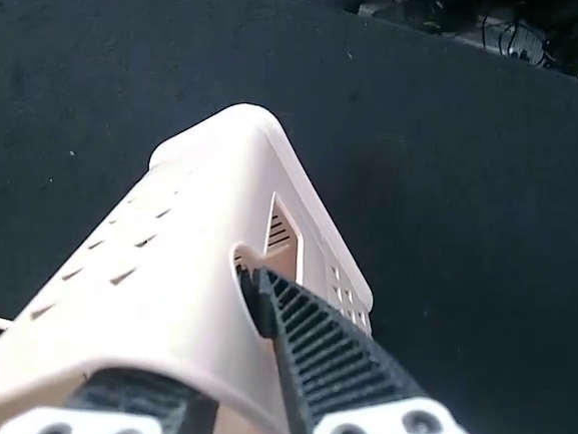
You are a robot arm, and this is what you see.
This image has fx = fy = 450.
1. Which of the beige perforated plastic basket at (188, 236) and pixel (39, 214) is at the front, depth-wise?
The beige perforated plastic basket at (188, 236) is closer.
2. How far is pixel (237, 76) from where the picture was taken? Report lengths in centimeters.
That's 35.0 centimeters.
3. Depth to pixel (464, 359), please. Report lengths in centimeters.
I'd say 28.8 centimeters.
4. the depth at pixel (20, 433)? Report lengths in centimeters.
6.9 centimeters.
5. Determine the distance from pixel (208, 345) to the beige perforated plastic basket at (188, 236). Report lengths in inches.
1.4 inches
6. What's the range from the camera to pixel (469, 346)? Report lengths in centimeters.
29.1 centimeters.
